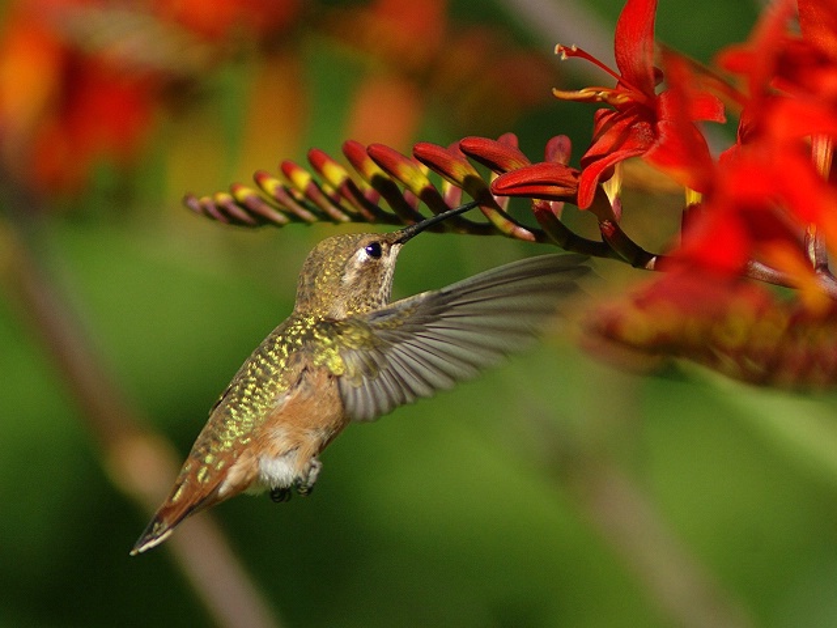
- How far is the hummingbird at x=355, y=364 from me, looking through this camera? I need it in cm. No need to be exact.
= 33
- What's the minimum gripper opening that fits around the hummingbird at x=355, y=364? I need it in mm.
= 27
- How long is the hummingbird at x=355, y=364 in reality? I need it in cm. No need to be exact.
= 9
